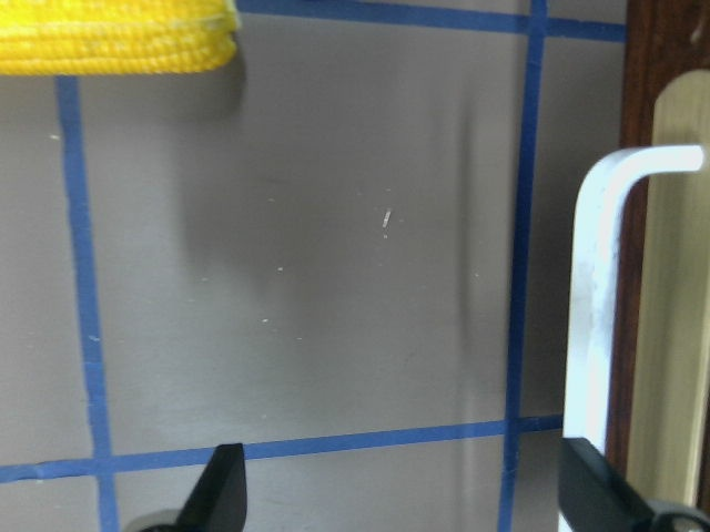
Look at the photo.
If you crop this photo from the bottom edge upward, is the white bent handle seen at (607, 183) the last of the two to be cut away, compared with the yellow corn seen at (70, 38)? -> no
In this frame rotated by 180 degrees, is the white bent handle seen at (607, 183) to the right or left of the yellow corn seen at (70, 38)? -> left
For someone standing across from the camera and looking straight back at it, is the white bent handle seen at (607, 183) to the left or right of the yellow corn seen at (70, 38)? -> left
